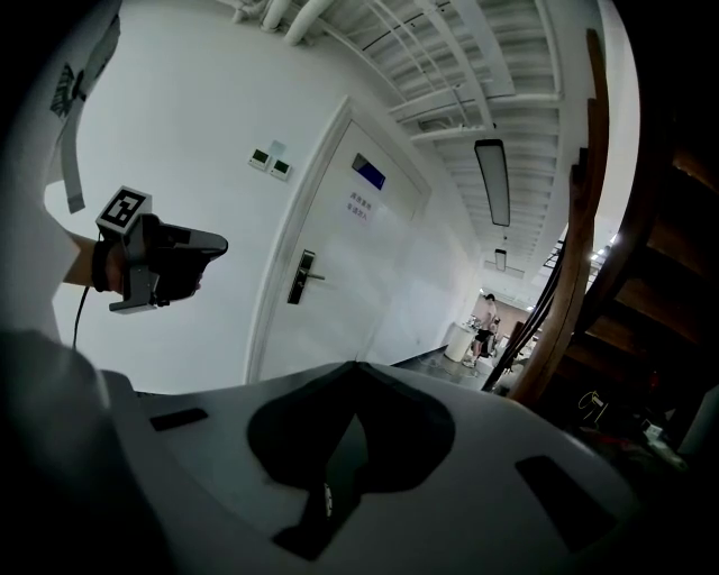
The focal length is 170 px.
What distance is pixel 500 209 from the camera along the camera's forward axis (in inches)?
54.61

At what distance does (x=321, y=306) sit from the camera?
1.158 meters

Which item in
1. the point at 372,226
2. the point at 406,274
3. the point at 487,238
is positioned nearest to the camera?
the point at 372,226

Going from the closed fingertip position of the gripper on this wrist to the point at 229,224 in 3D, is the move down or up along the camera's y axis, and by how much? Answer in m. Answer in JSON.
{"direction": "up", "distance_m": 0.322}

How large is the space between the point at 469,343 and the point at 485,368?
913mm

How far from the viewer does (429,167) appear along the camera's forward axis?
1441mm

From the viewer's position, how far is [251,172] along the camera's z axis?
639mm

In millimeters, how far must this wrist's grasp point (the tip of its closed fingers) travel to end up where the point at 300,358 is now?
1270

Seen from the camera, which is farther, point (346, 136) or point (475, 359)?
point (475, 359)

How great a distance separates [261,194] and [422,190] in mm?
1398

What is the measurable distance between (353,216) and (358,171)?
1.003ft

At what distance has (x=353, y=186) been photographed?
1018mm

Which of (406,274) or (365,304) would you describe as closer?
(365,304)

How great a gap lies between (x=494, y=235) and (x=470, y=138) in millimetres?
2182

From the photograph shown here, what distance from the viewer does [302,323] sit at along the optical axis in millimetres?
1102

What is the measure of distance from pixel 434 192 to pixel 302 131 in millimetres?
1440

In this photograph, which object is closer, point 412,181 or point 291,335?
point 291,335

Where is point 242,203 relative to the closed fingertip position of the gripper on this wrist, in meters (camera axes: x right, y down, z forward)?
(-0.541, -0.419, 0.560)

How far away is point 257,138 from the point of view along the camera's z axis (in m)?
0.593

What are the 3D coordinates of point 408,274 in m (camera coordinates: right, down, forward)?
(0.527, -0.069, 1.729)

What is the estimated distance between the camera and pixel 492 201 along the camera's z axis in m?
1.346

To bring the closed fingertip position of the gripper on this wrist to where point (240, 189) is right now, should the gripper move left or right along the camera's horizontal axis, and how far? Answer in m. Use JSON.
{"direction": "left", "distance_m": 0.542}

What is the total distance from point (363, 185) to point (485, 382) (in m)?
3.421

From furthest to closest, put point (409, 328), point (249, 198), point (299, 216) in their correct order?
point (409, 328)
point (299, 216)
point (249, 198)

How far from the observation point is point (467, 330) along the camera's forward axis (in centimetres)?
331.1

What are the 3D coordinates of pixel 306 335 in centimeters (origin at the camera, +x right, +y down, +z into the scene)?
(-37.1, 38.7, 114.6)

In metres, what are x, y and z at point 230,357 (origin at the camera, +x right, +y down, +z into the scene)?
(-0.771, 0.465, 0.831)
